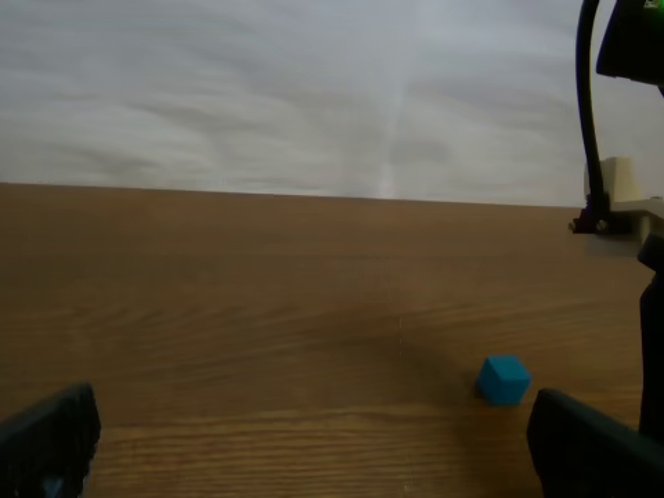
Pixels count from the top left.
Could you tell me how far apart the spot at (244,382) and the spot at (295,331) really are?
~75 millimeters.
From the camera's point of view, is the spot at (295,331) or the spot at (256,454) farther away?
The spot at (295,331).
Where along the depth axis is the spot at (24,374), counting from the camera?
~304 millimeters.
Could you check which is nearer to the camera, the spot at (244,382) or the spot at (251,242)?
The spot at (244,382).
